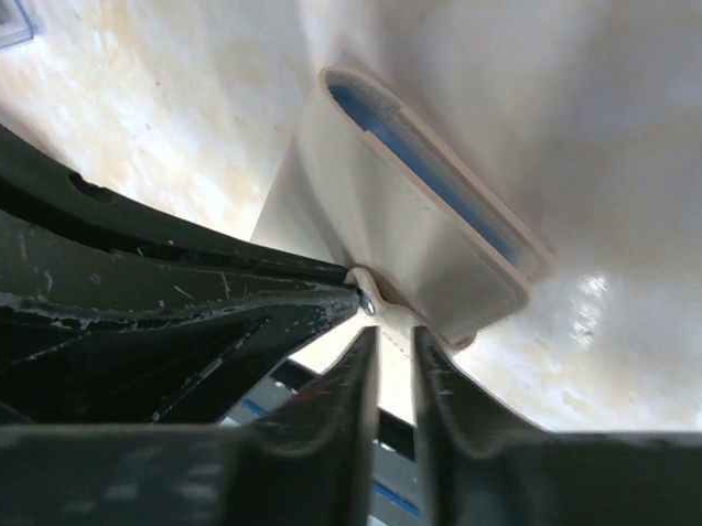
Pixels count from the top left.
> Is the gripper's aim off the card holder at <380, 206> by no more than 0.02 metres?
no
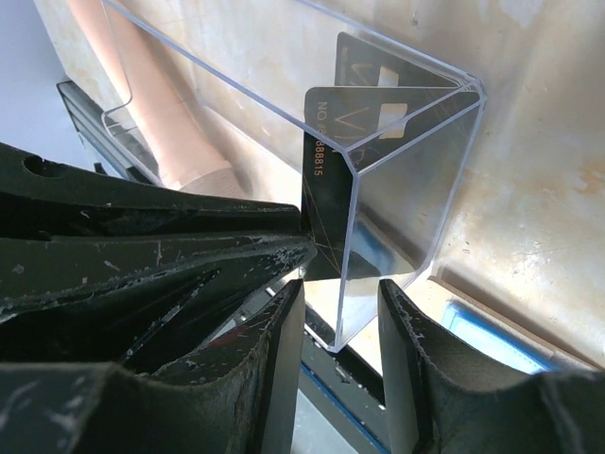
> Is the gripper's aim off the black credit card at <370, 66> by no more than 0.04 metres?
no
